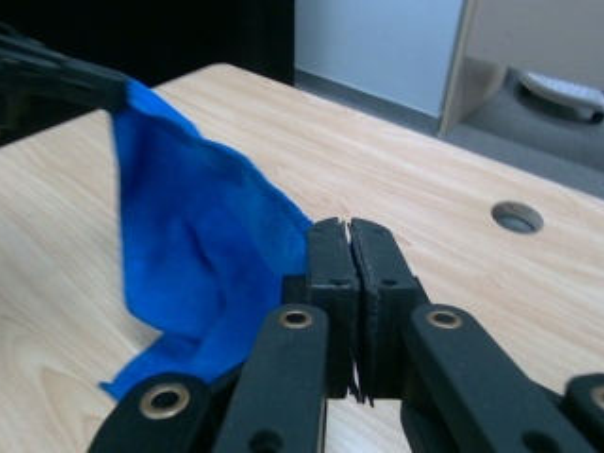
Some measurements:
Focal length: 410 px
In terms of distance to the camera, which is greater: point (521, 91) or the cloth near (195, 248)?
Answer: point (521, 91)
Which has the larger depth value, point (348, 176) or point (184, 323)?
Answer: point (348, 176)
From where this photo was taken, how far away is point (563, 42)?
Answer: 1242 mm
